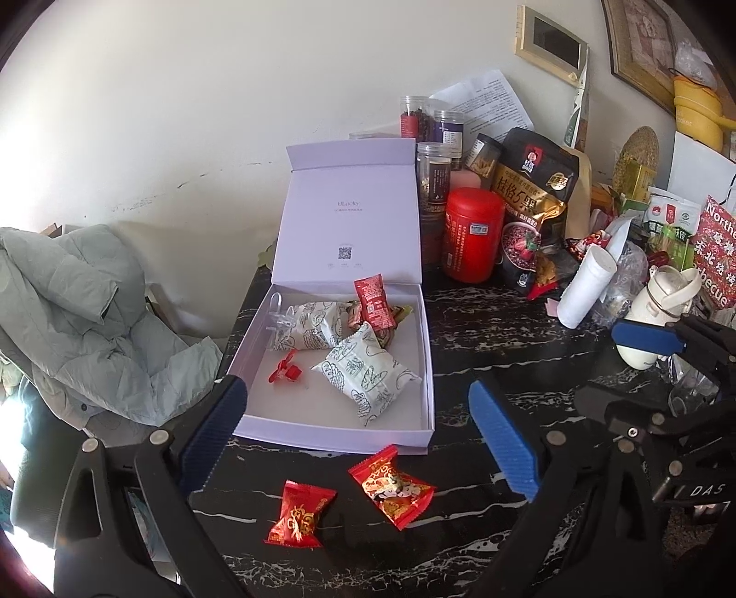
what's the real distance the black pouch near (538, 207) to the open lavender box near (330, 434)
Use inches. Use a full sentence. The vector from the black pouch near (538, 207) to the open lavender box near (330, 434) has a length of 17.4 in.
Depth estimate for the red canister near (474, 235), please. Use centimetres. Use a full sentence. The distance from the camera to the red canister near (474, 235) is 41.9 cm.
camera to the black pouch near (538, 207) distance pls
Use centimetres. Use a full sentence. From where the picture was taken, the black pouch near (538, 207) is about 37.8 cm away.
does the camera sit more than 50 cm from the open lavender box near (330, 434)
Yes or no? no
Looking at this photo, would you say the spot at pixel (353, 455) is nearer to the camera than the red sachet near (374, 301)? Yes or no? yes
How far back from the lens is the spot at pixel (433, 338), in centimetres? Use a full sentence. The spot at pixel (433, 338) has a depth from the camera of 38.9 cm.
